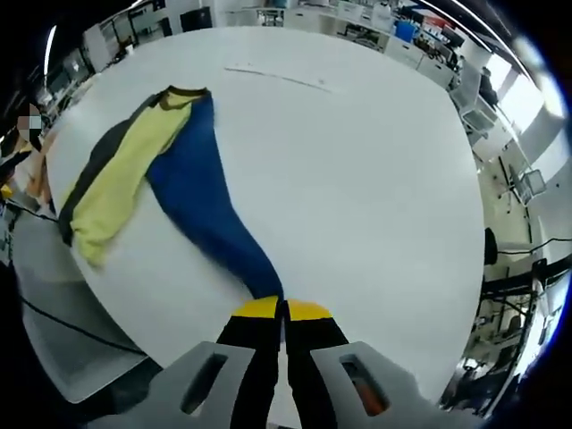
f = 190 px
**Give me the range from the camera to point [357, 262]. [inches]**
About 8.1 in

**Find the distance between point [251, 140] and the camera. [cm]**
About 27.2 cm

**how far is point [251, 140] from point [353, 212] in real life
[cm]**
About 18.1 cm

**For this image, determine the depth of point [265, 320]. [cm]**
About 8.0 cm

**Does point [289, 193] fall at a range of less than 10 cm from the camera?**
Nope

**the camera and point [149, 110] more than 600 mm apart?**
Nope

